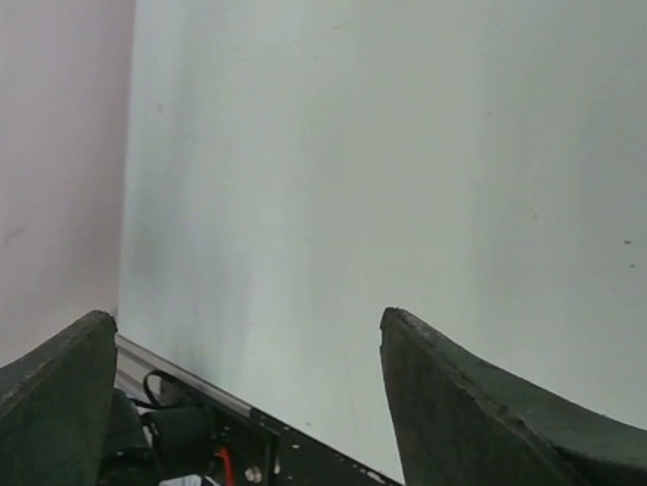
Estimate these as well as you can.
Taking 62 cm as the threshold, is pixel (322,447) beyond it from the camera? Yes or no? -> no
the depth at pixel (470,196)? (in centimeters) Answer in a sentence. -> Pixel (470,196) appears at a camera distance of 37.5 cm.
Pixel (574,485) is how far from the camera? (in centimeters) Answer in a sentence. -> Pixel (574,485) sits 6.4 cm from the camera.
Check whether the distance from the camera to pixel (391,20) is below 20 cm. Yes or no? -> no
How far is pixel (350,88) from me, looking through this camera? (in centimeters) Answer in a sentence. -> The distance between the lens and pixel (350,88) is 45.3 cm.
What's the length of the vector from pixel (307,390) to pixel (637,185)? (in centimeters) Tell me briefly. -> Straight-line distance, pixel (307,390) to pixel (637,185): 27.6 cm.
